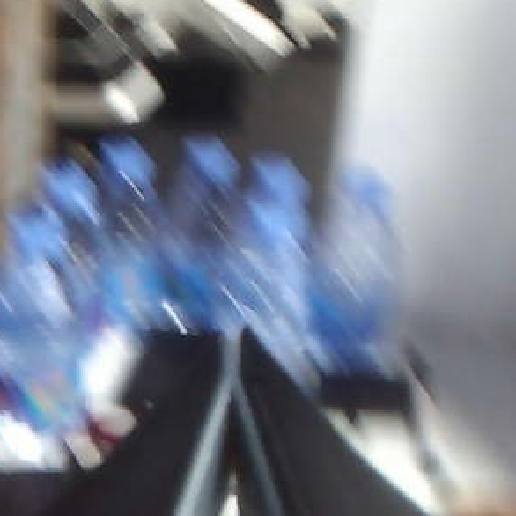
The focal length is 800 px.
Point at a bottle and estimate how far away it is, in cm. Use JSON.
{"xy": [358, 279], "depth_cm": 65.9}
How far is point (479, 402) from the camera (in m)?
0.641
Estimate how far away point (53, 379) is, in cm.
56.1
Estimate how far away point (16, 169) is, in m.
2.401
